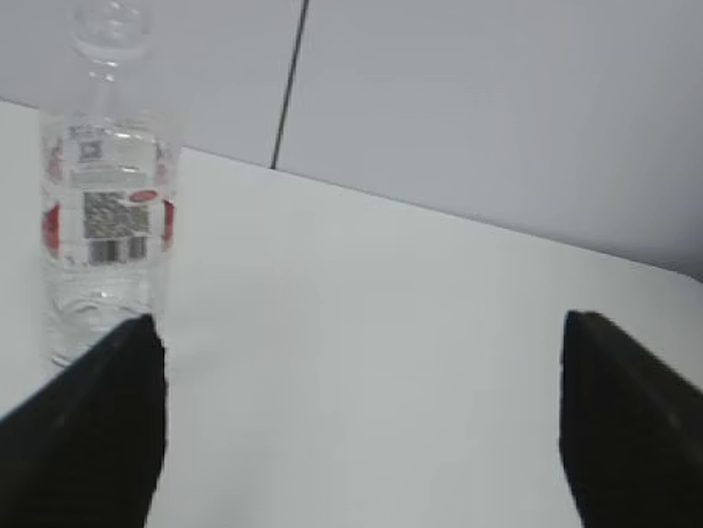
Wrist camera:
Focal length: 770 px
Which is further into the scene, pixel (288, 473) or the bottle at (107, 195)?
Pixel (288, 473) is farther.
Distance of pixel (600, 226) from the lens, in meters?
Estimated at 0.643 meters.
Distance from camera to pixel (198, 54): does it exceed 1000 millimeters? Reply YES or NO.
NO
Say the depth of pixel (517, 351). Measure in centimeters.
I'd say 53.8 centimeters.
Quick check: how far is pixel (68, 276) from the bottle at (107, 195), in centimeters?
roughly 6.0 centimeters
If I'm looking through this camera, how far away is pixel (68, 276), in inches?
Around 14.9 inches.
